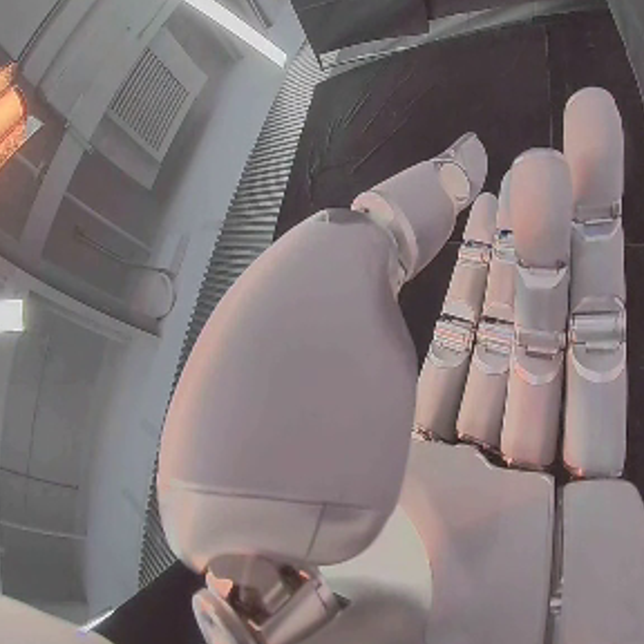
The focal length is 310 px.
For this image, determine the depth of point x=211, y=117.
1.761m or so.
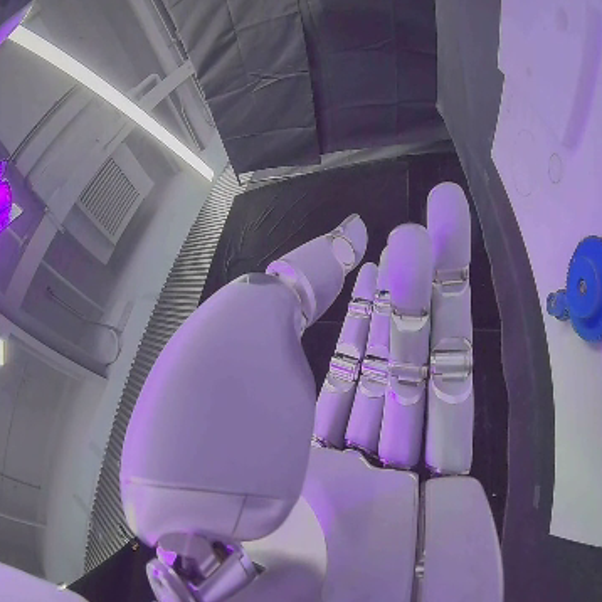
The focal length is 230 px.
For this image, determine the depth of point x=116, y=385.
1.070m or so.
